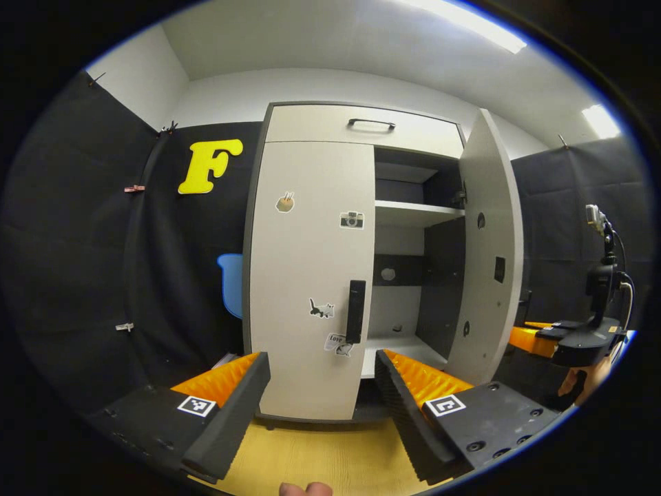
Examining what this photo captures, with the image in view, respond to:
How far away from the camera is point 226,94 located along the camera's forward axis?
0.973 metres

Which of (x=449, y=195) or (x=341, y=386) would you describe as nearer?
(x=341, y=386)

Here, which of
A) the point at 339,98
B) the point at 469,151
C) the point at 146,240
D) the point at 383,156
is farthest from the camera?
the point at 339,98

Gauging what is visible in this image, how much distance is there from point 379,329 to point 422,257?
0.358 metres

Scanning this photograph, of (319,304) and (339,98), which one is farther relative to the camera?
(339,98)

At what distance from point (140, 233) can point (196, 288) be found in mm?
418

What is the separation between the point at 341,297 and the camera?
0.461 meters

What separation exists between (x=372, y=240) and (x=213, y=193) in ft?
2.573

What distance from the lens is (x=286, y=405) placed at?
45.4cm

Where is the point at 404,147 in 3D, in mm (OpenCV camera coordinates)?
(187, -286, 477)

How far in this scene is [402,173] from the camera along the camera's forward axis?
2.158ft

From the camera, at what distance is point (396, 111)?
1.587 ft

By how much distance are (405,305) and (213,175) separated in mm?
1059

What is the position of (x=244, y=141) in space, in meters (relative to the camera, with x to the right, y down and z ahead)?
(-0.420, -0.605, 0.920)

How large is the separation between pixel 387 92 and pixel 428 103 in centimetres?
33.3

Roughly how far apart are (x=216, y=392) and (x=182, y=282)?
0.946 metres

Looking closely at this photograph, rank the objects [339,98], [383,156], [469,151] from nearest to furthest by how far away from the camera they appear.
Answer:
[469,151] < [383,156] < [339,98]

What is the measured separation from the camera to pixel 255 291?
45.7cm

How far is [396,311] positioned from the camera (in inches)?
31.19

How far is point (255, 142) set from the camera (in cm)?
92.8

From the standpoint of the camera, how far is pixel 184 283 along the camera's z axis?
2.669 ft

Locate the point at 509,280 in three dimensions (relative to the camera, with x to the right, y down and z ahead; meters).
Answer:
(0.331, 0.064, 0.301)

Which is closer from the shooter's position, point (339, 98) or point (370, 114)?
point (370, 114)
